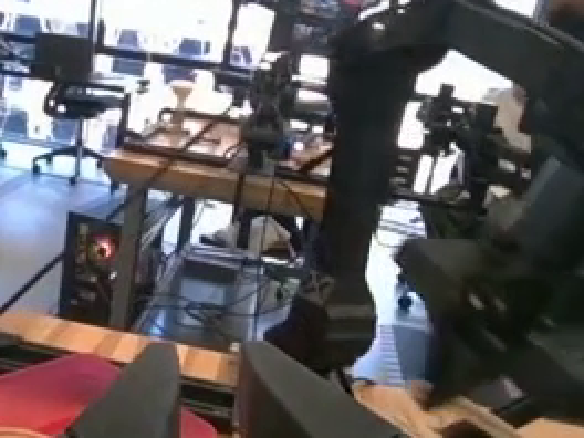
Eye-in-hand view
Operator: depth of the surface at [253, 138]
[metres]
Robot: ~2.173 metres
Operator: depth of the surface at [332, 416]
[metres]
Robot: ~0.080 metres
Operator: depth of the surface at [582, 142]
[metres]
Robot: ~0.480 metres
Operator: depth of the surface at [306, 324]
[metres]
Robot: ~0.706 metres
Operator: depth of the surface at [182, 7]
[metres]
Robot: ~4.558 metres
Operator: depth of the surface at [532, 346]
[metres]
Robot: ~0.496 metres
